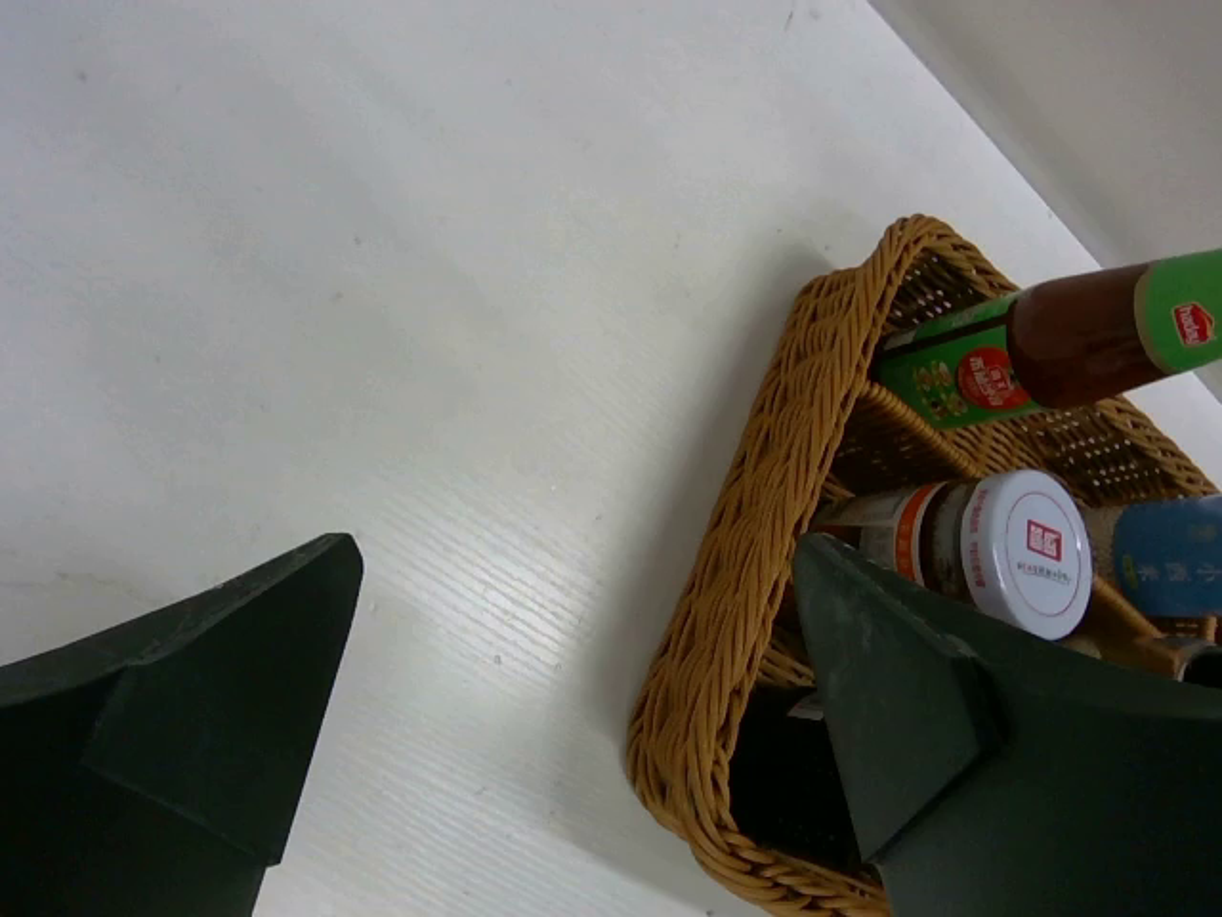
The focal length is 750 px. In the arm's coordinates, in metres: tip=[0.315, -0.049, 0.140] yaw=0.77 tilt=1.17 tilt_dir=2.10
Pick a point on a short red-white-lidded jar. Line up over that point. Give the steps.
Short red-white-lidded jar: at (999, 543)
Spot straight below the gripper: (404, 592)
Gap right in the image ≈ 0.174 m
Gap up in the image ≈ 0.014 m
Image right, in the arm's axes = (cos(yaw), sin(yaw)) = (cos(0.77), sin(0.77)) = (0.718, 0.696)
Image up, in the arm's axes = (-sin(yaw), cos(yaw)) = (-0.696, 0.718)
Move = gap right × image right + gap up × image up = 0.174 × (0.718, 0.696) + 0.014 × (-0.696, 0.718) = (0.115, 0.131) m
Target = tip + move = (0.315, -0.049) + (0.115, 0.131) = (0.430, 0.082) m
Length of the move = √(0.115² + 0.131²) = 0.174 m
Lined up to begin with (within 0.02 m)? 0.174 ≥ 0.02, so no
